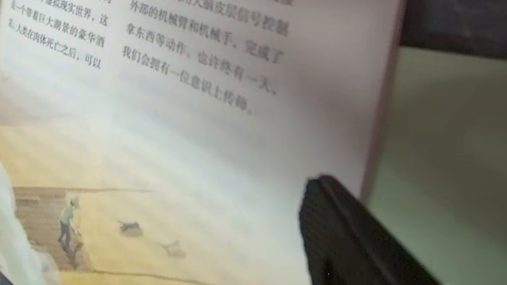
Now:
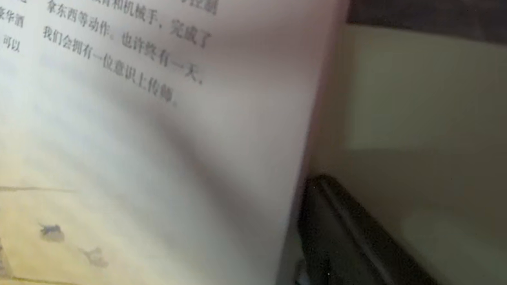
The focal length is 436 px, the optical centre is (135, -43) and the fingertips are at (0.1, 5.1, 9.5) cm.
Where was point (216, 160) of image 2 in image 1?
[288, 159]
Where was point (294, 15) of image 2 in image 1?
[356, 36]
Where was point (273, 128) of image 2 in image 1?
[341, 130]
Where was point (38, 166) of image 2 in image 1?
[117, 169]
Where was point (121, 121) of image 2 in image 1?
[198, 128]
